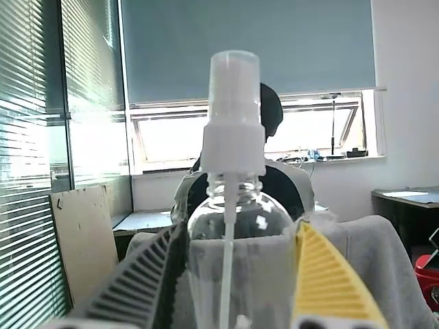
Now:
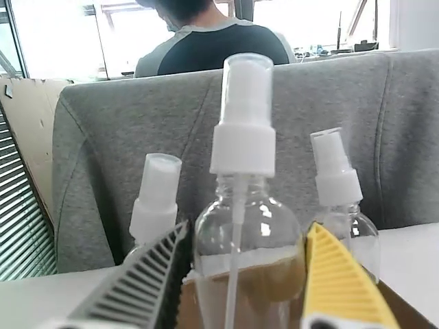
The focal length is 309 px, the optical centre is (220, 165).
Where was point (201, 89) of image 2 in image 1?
hidden
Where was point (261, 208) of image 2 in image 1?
moved
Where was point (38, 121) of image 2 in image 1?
[77, 225]
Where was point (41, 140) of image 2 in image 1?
[77, 242]
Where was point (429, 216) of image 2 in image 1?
out of view
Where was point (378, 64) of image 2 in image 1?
[342, 228]
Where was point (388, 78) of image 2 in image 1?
[350, 237]
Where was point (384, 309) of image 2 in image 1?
on the gripper
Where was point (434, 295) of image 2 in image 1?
out of view
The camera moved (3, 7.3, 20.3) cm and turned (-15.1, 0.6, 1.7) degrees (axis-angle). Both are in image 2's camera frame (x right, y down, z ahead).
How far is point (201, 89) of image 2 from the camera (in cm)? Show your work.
Match in image 1: hidden, so can't triangulate
Estimated depth: about 32.7 cm
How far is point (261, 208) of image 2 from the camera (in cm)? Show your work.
Match in image 1: it moved, so can't triangulate
Estimated depth: about 10.9 cm
